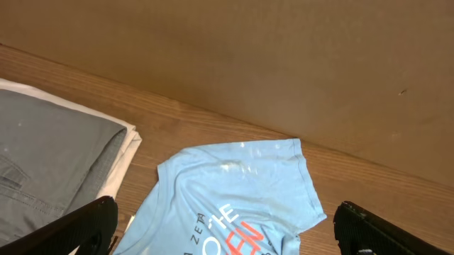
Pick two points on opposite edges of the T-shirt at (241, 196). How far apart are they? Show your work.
Actual span: about 35.0 cm
Edges: (147, 196), (317, 196)
Apparent span = 317 - 147 = 170 px
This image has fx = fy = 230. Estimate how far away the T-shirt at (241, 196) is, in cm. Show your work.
Depth = focal length * actual span / apparent span = 230 * 35.0 / 170 = 47.4 cm
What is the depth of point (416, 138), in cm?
45.5
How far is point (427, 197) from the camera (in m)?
0.586
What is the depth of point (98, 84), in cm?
48.5
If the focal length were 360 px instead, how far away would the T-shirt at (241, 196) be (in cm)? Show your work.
Depth = focal length * actual span / apparent span = 360 * 35.0 / 170 = 74.1 cm
